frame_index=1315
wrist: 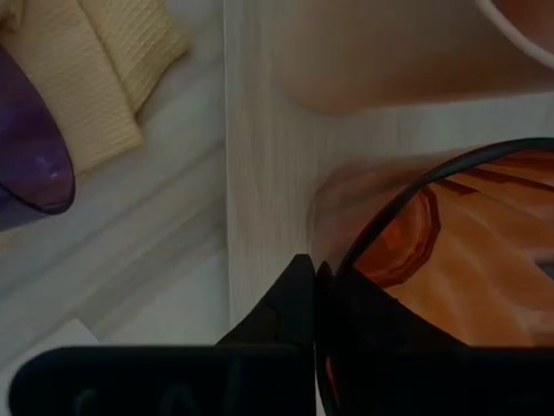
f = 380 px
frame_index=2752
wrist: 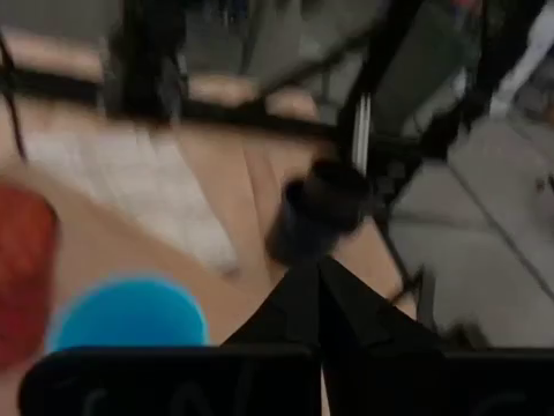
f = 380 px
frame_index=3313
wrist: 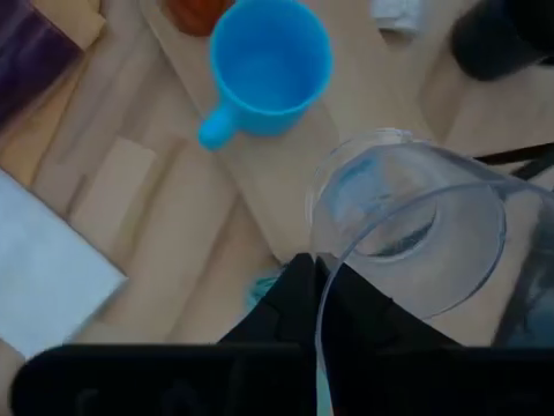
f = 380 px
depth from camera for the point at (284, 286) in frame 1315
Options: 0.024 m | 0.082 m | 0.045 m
0.082 m
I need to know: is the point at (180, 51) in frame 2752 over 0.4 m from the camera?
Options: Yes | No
Yes
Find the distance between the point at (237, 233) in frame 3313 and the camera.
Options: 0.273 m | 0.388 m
0.388 m
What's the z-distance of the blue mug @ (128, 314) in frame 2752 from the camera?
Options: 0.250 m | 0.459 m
0.250 m
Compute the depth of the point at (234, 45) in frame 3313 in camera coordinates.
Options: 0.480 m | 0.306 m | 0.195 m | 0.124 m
0.306 m
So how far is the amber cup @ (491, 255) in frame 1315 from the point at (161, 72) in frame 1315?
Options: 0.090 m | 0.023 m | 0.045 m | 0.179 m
0.179 m
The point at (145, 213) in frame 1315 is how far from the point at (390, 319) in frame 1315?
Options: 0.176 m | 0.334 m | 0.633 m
0.176 m
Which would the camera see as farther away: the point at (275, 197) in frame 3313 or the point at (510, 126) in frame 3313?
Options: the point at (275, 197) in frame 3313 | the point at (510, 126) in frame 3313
the point at (510, 126) in frame 3313
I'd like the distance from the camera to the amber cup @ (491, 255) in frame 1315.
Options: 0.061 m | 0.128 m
0.128 m
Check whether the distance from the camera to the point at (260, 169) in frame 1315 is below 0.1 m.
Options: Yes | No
No
